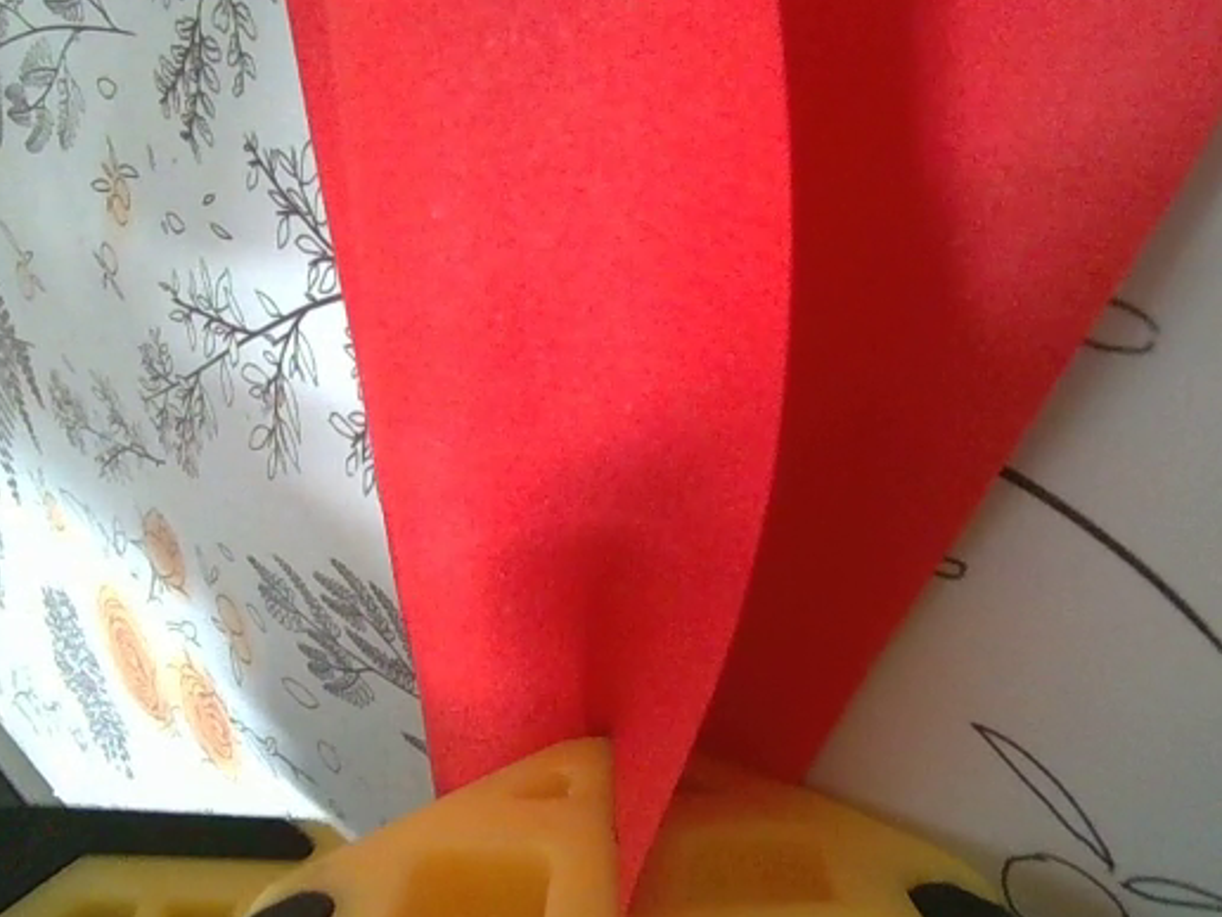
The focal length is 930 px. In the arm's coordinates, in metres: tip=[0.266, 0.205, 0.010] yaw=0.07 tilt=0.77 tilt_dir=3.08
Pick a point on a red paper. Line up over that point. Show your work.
Red paper: at (588, 107)
Where the gripper would land: (633, 771)
Error right in the picture ≈ 0.003 m
Error up in the picture ≈ 0.065 m
Picture right, in the arm's axes = (cos(yaw), sin(yaw)) = (cos(0.07), sin(0.07)) = (0.998, 0.070)
Picture up, in the arm's axes = (-sin(yaw), cos(yaw)) = (-0.070, 0.998)
Move = error right · picture right + error up · picture up = 0.003 · (0.998, 0.070) + 0.065 · (-0.070, 0.998) = (-0.002, 0.065) m
Goal = tip + move = (0.266, 0.205) + (-0.002, 0.065) = (0.264, 0.270) m
Distance to move = √((-0.002)² + 0.065²) = 0.065 m
Lined up before the move (within 0.02 m)? 0.065 ≥ 0.02, so no
